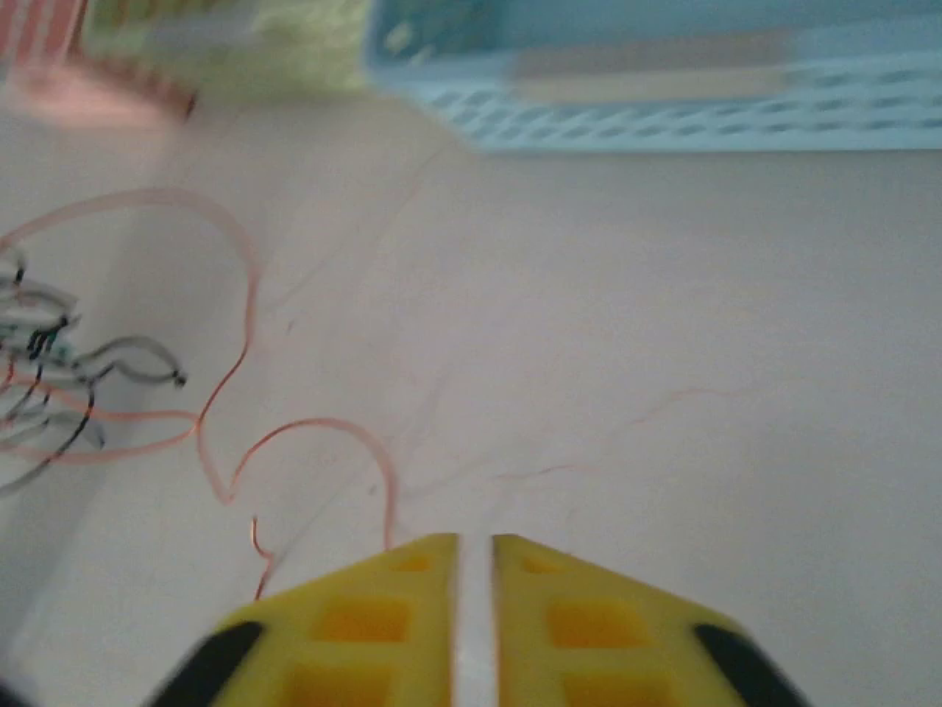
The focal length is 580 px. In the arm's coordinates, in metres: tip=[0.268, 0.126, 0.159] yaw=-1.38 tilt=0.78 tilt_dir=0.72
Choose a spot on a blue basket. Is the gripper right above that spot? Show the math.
Blue basket: at (521, 74)
Where the gripper would land: (643, 505)
Gap right in the image ~ -0.014 m
Gap up in the image ~ 0.134 m
Image right, in the arm's axes = (cos(yaw), sin(yaw)) = (cos(-1.38), sin(-1.38)) = (0.190, -0.982)
Image up, in the arm's axes = (-sin(yaw), cos(yaw)) = (0.982, 0.190)
Move = gap right * image right + gap up * image up = -0.014 * (0.190, -0.982) + 0.134 * (0.982, 0.190) = (0.129, 0.039) m
Target = tip + move = (0.268, 0.126) + (0.129, 0.039) = (0.397, 0.165) m
Length of the move = sqrt(0.129**2 + 0.039**2) = 0.135 m
Lined up (within 0.02 m)? 0.135 >= 0.02, so no
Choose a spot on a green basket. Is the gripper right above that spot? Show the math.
Green basket: at (233, 50)
Where the gripper would land: (643, 505)
Gap right in the image ~ -0.173 m
Gap up in the image ~ 0.214 m
Image right, in the arm's axes = (cos(yaw), sin(yaw)) = (cos(-1.38), sin(-1.38)) = (0.190, -0.982)
Image up, in the arm's axes = (-sin(yaw), cos(yaw)) = (0.982, 0.190)
Move = gap right * image right + gap up * image up = -0.173 * (0.190, -0.982) + 0.214 * (0.982, 0.190) = (0.177, 0.211) m
Target = tip + move = (0.268, 0.126) + (0.177, 0.211) = (0.445, 0.337) m
Length of the move = sqrt(0.177**2 + 0.211**2) = 0.275 m
Lined up (within 0.02 m)? 0.275 >= 0.02, so no
